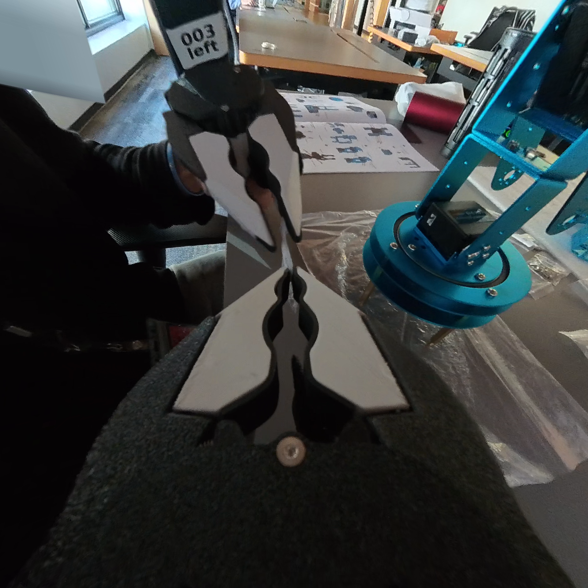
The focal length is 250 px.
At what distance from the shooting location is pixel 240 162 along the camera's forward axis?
197 mm

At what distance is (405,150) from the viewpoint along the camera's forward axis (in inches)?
19.70

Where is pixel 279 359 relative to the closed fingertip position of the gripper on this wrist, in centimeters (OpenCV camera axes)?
(-1.1, 6.9, 5.0)

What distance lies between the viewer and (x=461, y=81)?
1.656m

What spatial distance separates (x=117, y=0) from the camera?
3.119 metres

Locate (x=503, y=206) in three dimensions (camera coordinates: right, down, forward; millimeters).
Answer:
(336, -141, 396)

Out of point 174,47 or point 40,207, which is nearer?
point 174,47

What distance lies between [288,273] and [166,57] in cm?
521.8

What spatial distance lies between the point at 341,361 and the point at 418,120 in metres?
0.730

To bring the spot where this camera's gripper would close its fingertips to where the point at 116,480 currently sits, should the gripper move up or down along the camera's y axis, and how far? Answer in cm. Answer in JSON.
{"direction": "down", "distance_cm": 5.3}

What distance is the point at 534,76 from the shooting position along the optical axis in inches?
5.30

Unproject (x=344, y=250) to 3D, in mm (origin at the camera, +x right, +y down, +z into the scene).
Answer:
(60, -52, 293)

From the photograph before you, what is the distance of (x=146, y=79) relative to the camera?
9.559 ft

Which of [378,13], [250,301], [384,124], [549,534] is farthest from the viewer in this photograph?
[378,13]

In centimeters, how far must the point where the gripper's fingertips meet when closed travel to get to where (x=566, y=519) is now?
23.5

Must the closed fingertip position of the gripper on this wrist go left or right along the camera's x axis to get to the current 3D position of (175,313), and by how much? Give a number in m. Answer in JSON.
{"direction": "left", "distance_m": 0.183}

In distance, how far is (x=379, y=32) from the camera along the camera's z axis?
2.510 metres

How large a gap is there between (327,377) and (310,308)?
0.109ft

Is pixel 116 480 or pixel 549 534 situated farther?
pixel 549 534

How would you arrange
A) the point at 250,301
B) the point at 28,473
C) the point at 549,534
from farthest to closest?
1. the point at 28,473
2. the point at 549,534
3. the point at 250,301

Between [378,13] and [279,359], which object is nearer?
[279,359]

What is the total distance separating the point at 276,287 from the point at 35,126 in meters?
0.318

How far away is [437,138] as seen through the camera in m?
0.564

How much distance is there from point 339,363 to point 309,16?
739.5cm

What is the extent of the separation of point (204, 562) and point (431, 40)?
3.225 m

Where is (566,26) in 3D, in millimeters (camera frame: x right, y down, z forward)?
(131, -128, 119)

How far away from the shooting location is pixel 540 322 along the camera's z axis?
0.845ft
